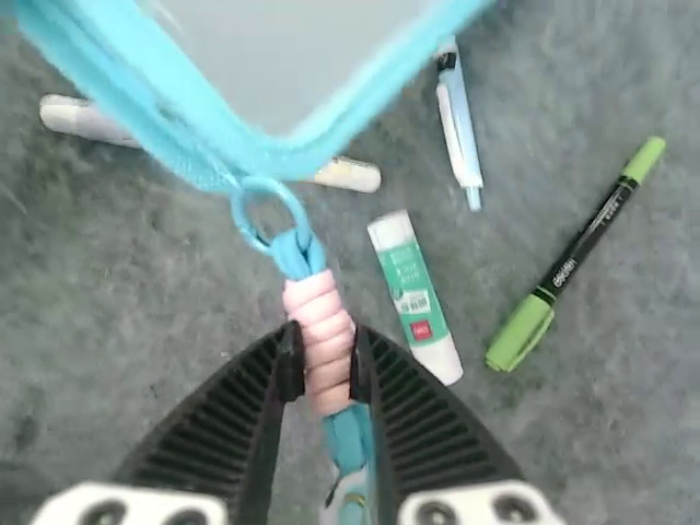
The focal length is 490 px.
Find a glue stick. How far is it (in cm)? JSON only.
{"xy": [415, 296], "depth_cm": 22.9}
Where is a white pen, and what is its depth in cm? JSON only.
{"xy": [82, 119], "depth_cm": 20.1}
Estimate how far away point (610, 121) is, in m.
0.249
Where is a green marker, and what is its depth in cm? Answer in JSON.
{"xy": [574, 257], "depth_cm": 24.8}
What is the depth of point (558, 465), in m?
0.262
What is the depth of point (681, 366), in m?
0.269
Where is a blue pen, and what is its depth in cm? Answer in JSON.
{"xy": [458, 121], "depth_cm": 22.7}
